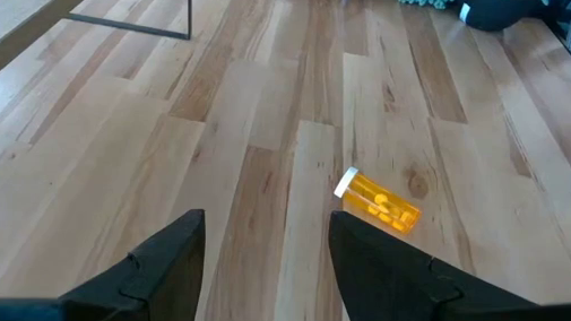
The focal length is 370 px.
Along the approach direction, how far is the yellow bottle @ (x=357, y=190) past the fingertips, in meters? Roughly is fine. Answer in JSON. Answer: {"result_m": 0.18}
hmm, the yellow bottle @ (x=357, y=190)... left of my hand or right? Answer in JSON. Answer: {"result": "right"}
